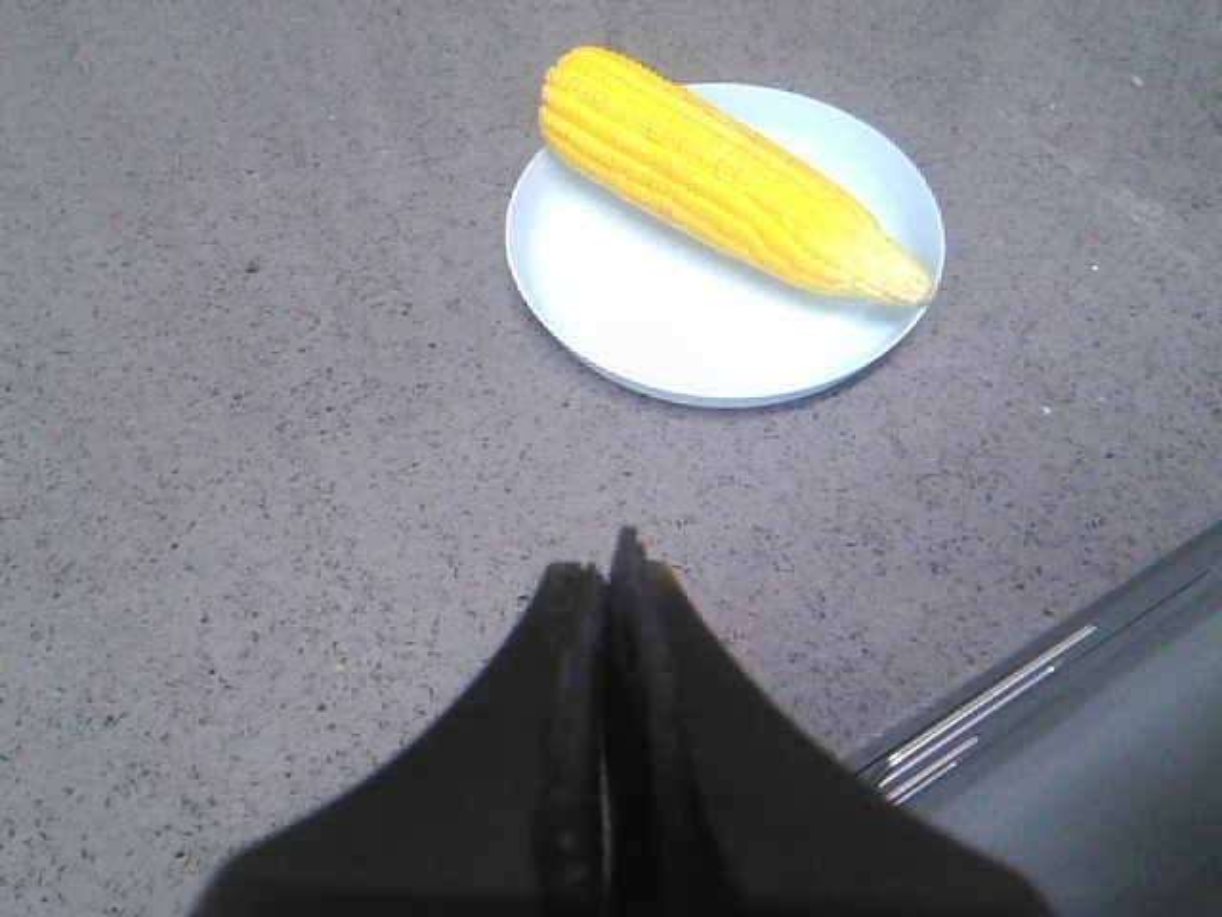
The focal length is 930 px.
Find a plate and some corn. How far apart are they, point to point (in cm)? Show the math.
Plate: at (680, 323), depth: about 38.3 cm
Corn: at (625, 125), depth: about 38.0 cm
Gap in the image plane: about 8.3 cm
Depth gap = 38.3 - 38.0 = 0.3 cm
Straight-line distance = sqrt(gap in the image plane^2 + depth gap^2) = sqrt(8.3^2 + 0.3^2) = 8.3 cm
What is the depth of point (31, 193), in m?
0.45
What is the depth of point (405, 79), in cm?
48.5
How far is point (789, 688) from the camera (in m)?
0.30
